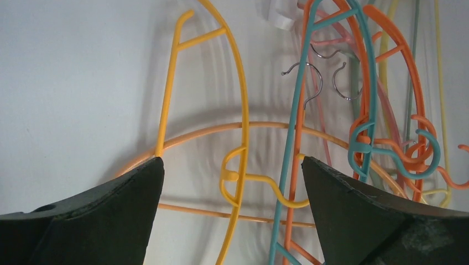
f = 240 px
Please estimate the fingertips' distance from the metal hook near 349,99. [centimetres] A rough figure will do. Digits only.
25
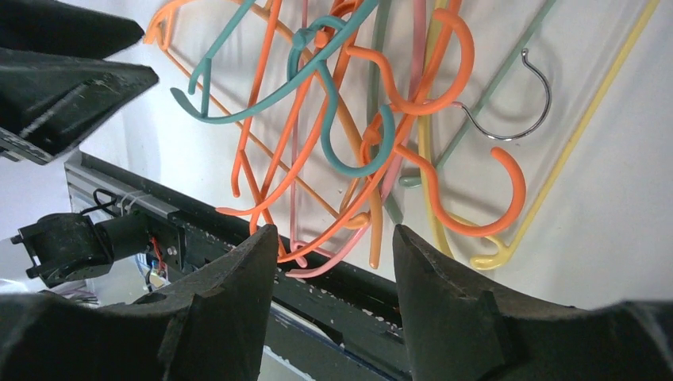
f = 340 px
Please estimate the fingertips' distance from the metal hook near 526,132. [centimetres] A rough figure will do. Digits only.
15
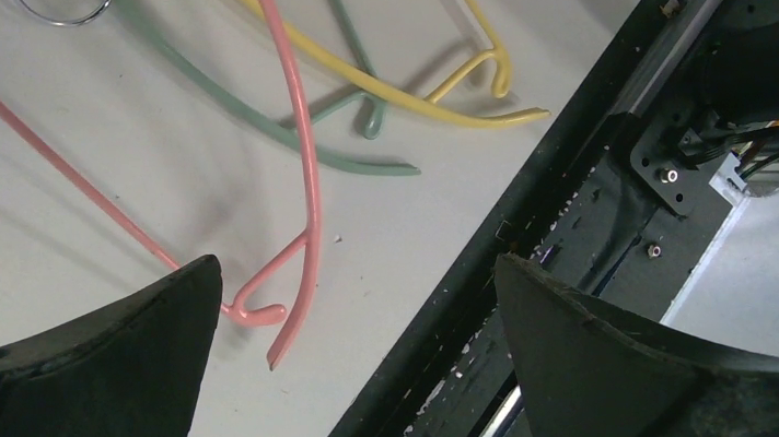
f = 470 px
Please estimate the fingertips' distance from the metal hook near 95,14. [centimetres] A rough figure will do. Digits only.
20
